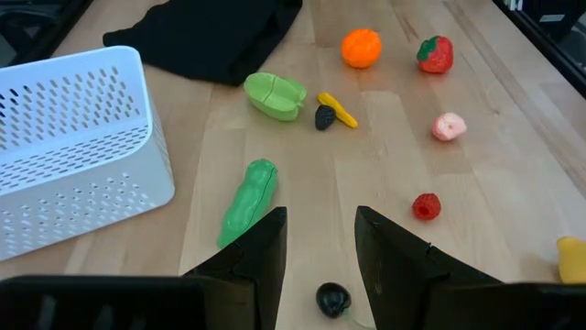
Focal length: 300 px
The depth of the cucumber near <247, 210> relative to the black cloth near <208, 39>, from the camera's perspective: closer.
Horizontally in the image, the black cloth near <208, 39> is, relative to the small dark berry near <326, 113>, to the left.
With respect to the fingertips, the cucumber near <247, 210> shows up on the left side of the frame.
Along the image's vertical axis, the small dark berry near <326, 113> is displaced from the cucumber near <247, 210> in this direction: up.
Vertical direction in the photo, the cucumber near <247, 210> to the black cloth near <208, 39>: up.
